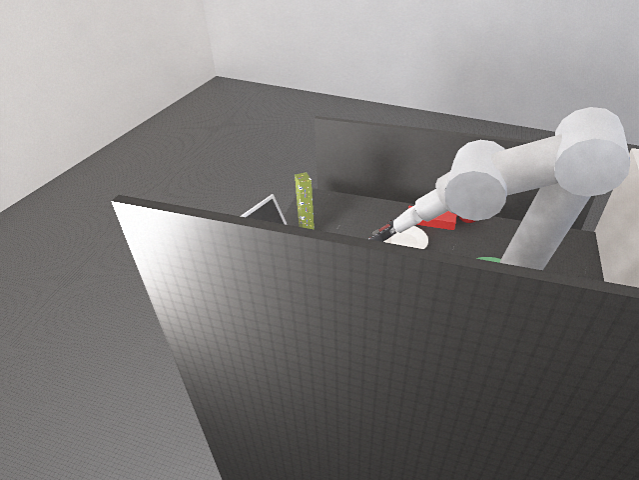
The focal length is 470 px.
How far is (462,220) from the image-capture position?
1522mm

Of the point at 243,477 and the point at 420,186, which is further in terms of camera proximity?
the point at 420,186

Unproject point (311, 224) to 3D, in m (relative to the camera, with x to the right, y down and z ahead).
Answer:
(-0.026, -0.048, 1.465)

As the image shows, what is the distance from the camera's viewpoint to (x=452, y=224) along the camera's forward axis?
149.6cm

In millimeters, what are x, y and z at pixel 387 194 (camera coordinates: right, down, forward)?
(273, -181, 1881)

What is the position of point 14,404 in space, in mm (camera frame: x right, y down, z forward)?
(-1359, 732, 2100)

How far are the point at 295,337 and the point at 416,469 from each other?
463 millimetres

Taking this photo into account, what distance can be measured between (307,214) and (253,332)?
1.926ft

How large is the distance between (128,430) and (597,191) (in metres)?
1.956

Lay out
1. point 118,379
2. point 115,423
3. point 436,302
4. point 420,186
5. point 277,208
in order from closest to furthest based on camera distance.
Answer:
point 436,302 → point 277,208 → point 420,186 → point 115,423 → point 118,379

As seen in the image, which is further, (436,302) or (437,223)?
(437,223)

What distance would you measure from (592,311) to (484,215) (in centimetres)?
30.4

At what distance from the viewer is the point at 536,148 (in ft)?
2.732

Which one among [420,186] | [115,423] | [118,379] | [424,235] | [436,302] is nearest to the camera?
[436,302]

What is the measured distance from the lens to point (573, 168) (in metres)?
0.792

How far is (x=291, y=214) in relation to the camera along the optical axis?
1604 mm

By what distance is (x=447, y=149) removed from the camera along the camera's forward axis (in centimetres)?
167.8

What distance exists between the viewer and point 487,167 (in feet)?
2.792

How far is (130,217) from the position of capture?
2.650 feet

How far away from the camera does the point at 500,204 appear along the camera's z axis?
86.6 cm

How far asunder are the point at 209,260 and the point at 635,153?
46.28 inches

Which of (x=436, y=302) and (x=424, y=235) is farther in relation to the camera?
(x=424, y=235)

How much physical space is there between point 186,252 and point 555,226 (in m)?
0.683
